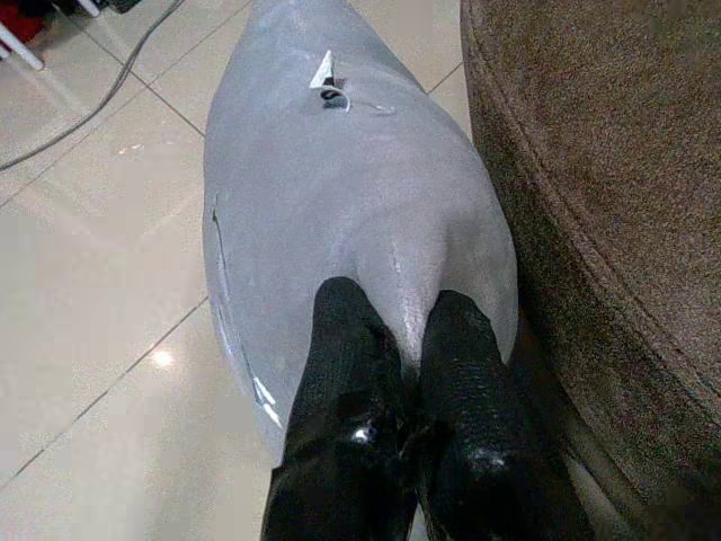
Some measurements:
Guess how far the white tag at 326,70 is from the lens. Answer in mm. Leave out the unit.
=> 181
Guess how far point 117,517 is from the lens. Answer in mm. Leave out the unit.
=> 525
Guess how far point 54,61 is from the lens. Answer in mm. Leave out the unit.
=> 1150
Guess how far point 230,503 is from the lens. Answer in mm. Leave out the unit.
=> 494
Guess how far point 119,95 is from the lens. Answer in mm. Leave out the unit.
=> 973
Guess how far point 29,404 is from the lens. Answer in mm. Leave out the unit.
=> 646
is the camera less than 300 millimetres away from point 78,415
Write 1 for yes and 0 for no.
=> 0
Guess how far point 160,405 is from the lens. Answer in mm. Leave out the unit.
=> 581
